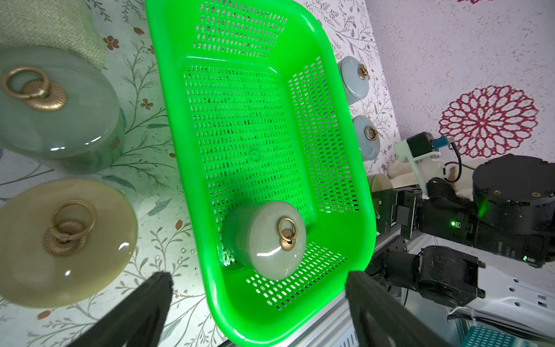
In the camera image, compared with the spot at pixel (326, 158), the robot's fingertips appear lower.
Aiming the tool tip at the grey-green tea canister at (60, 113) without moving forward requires 5.6 in to the left and 2.4 in up.
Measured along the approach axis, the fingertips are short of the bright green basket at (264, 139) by 9.9 in.
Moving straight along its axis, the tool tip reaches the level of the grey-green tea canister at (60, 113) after 2.9 in.
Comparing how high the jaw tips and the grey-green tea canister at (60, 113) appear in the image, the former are lower.
